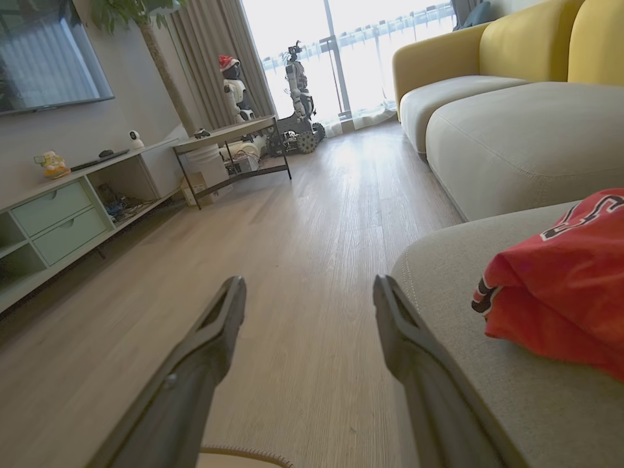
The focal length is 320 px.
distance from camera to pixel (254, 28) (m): 3.453
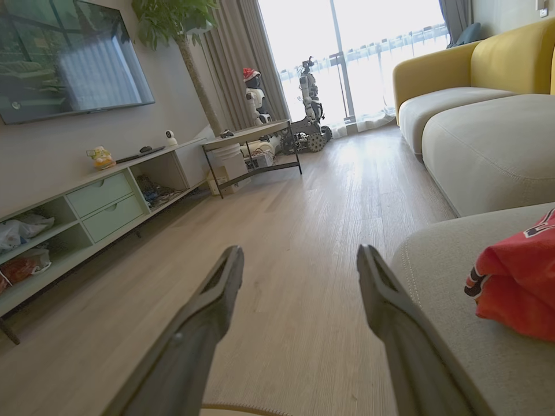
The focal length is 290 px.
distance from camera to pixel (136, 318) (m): 1.144
